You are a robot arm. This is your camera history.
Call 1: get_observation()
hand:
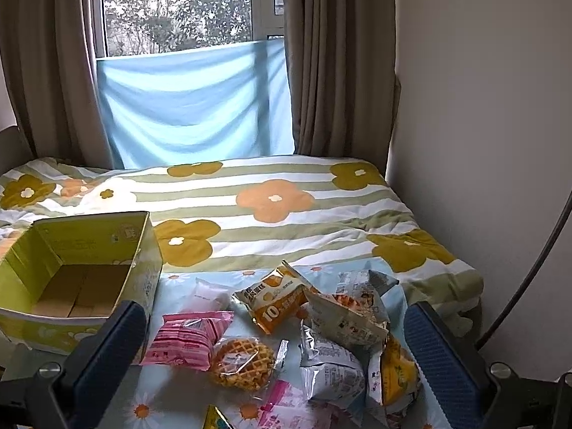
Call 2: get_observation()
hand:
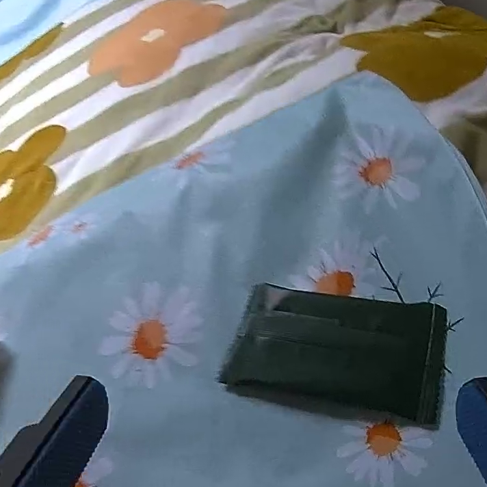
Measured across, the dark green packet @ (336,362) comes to 5.5 cm.
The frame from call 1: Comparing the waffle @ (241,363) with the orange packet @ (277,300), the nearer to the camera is the waffle.
